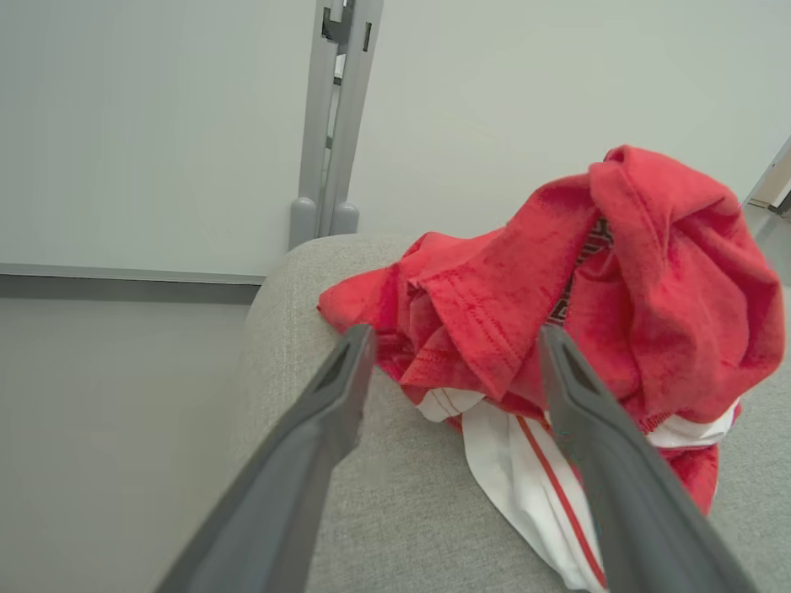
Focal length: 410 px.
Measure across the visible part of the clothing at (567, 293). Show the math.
True size ≈ 18.6 cm
Opposite edges: (416, 242), (776, 365)
Size in pixels = √((776 − 416)² + (365 − 242)²) = 380 px
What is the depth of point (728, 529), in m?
0.221
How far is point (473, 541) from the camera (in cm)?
18.7
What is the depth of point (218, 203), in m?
0.632
